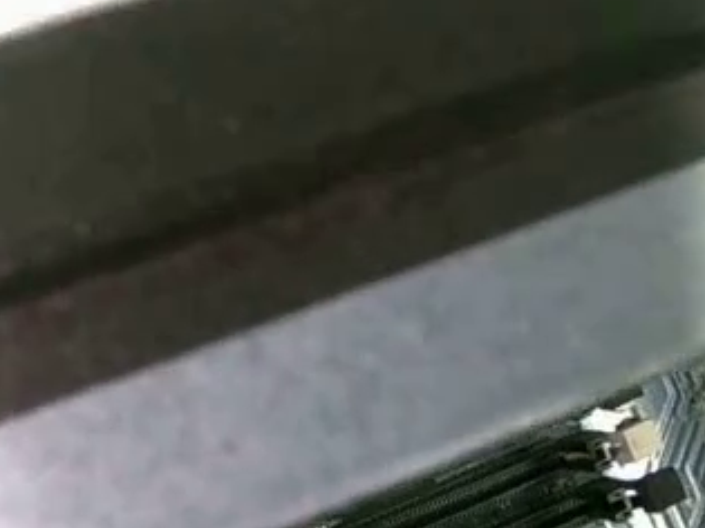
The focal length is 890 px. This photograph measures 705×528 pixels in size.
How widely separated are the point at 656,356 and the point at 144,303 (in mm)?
18

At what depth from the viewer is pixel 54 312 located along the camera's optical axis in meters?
0.029

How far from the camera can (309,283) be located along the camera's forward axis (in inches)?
1.21

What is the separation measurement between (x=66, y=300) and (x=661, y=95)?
2.3 cm

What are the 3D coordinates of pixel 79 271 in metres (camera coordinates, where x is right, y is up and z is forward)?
(-0.009, 0.000, 0.030)

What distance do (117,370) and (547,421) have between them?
1.5 cm

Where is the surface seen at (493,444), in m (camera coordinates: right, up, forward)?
(0.005, -0.006, 0.030)

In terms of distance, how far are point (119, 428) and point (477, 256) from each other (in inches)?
0.53

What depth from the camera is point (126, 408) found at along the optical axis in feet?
0.096

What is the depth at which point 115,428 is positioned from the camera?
0.029 meters

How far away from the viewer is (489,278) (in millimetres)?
31

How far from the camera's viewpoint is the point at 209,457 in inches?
1.15

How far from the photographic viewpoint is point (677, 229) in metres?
0.032

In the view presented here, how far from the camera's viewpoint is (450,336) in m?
0.031

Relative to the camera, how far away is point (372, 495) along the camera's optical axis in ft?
0.098

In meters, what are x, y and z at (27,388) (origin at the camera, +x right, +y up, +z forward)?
(-0.011, -0.004, 0.029)
